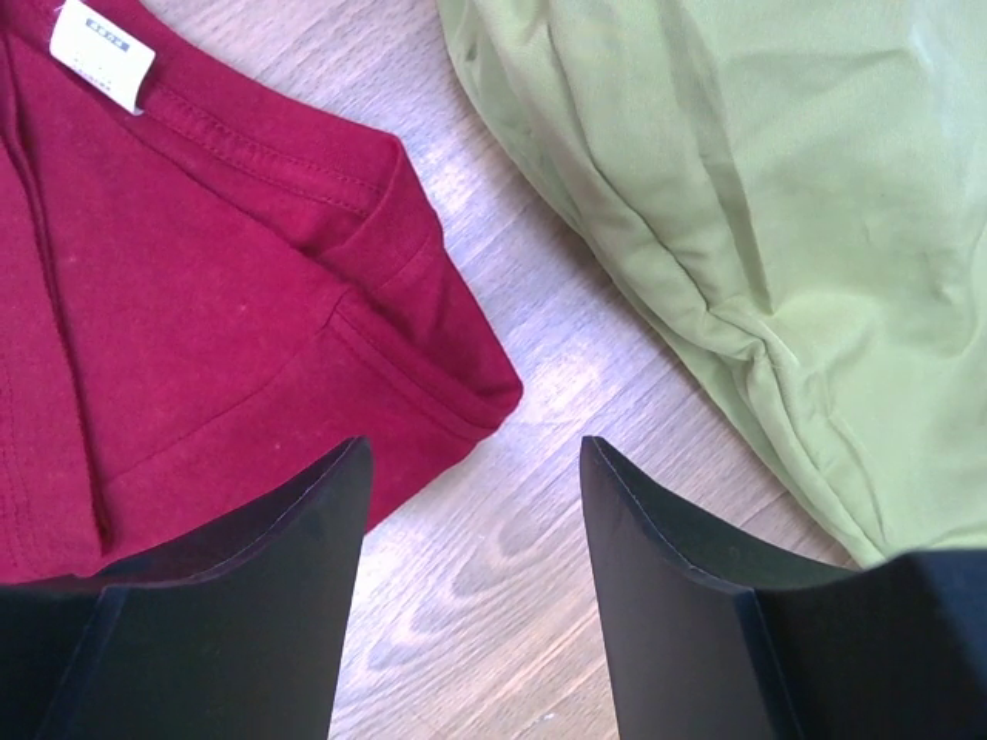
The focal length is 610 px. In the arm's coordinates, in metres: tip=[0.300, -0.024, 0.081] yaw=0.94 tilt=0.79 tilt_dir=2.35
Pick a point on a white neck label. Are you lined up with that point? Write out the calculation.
White neck label: pixel (90, 45)
Spot straight below the gripper: (451, 413)
Offset right in the picture ≈ -0.104 m
Offset up in the picture ≈ 0.112 m
Picture right, in the arm's axes = (cos(yaw), sin(yaw)) = (cos(0.94), sin(0.94)) = (0.590, 0.808)
Picture up, in the arm's axes = (-sin(yaw), cos(yaw)) = (-0.808, 0.590)
Move = offset right × picture right + offset up × picture up = -0.104 × (0.590, 0.808) + 0.112 × (-0.808, 0.590) = (-0.152, -0.018) m
New position = tip + move = (0.300, -0.024) + (-0.152, -0.018) = (0.148, -0.042) m
Length of the move = √((-0.152)² + (-0.018)²) = 0.153 m
Lined up (within 0.02 m)? 0.153 ≥ 0.02, so no
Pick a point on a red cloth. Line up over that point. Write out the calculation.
Red cloth: pixel (235, 296)
Spot straight below the gripper: (451, 413)
Offset right in the picture ≈ -0.070 m
Offset up in the picture ≈ 0.040 m
Picture right, in the arm's axes = (cos(yaw), sin(yaw)) = (cos(0.94), sin(0.94)) = (0.590, 0.808)
Picture up, in the arm's axes = (-sin(yaw), cos(yaw)) = (-0.808, 0.590)
Move = offset right × picture right + offset up × picture up = -0.070 × (0.590, 0.808) + 0.040 × (-0.808, 0.590) = (-0.074, -0.033) m
New position = tip + move = (0.300, -0.024) + (-0.074, -0.033) = (0.226, -0.057) m
Length of the move = √((-0.074)² + (-0.033)²) = 0.081 m
Lined up before the move (within 0.02 m)? 0.081 ≥ 0.02, so no
